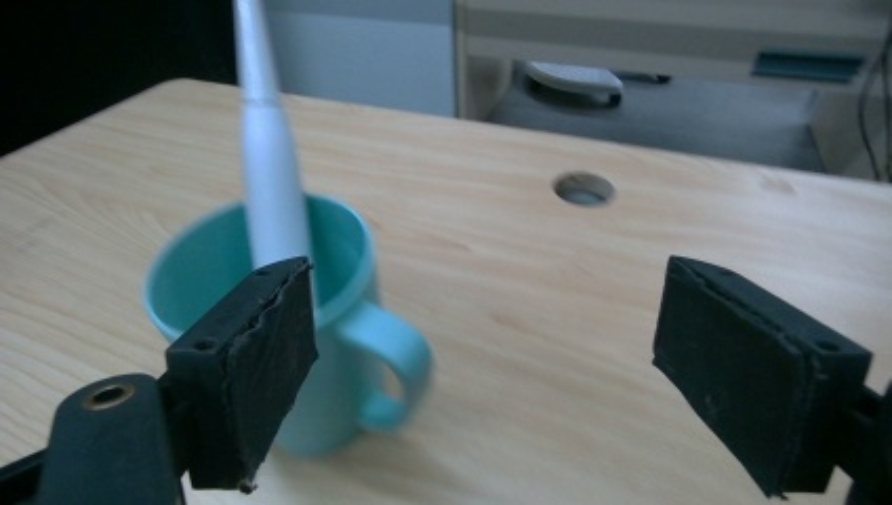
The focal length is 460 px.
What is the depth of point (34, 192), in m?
0.409
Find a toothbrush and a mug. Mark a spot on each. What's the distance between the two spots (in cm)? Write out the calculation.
Toothbrush: pixel (268, 158), depth ≈ 18.5 cm
Mug: pixel (333, 392), depth ≈ 18.8 cm
Gap across the image ≈ 9.9 cm
Depth gap = 18.8 − 18.5 = 0.3 cm
Total distance = √(gap across the image² + depth gap²) = √(9.9² + 0.3²) = 9.9 cm
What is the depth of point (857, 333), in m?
0.260
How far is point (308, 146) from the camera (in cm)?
45.3
